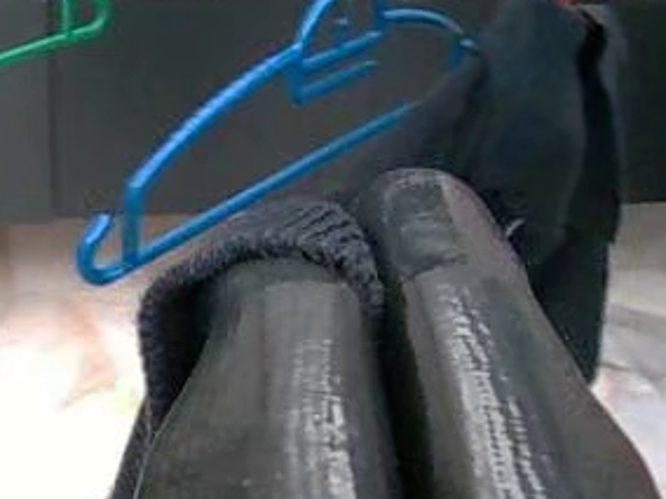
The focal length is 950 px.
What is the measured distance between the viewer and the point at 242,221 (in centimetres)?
8.1

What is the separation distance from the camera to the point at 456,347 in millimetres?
69

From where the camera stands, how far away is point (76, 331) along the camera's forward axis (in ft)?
4.513

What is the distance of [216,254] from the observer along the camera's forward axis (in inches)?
3.11

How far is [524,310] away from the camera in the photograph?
7.5cm

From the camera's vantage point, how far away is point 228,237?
8.0 cm
